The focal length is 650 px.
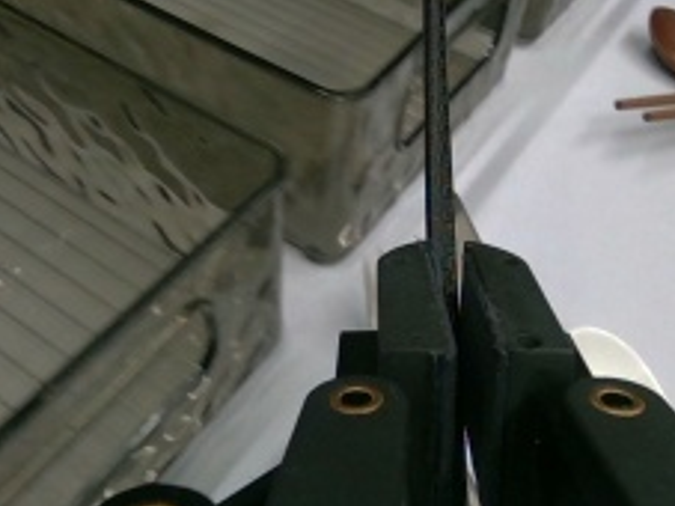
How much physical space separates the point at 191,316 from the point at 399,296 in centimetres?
7.6

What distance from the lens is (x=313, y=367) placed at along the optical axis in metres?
0.210

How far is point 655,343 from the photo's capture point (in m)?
0.223

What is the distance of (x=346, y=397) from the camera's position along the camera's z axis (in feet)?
0.235

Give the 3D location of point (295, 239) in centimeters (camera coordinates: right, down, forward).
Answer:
(-1.4, -0.5, 23.4)

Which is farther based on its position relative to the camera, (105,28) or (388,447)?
(105,28)

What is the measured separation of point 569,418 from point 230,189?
0.431ft

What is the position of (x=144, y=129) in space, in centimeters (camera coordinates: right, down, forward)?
(-5.4, -3.5, 18.8)

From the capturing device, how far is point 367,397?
71 millimetres

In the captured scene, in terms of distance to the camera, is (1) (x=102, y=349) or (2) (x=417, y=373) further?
(1) (x=102, y=349)

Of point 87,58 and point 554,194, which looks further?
point 554,194

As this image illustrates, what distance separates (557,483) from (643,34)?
1.122 feet

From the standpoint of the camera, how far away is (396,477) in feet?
0.193

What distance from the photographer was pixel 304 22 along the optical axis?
327 mm

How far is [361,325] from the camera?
221mm

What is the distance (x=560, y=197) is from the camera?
0.263 meters

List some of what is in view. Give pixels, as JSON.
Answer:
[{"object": "black chopstick", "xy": [438, 78]}]

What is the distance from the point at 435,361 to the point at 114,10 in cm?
17.4
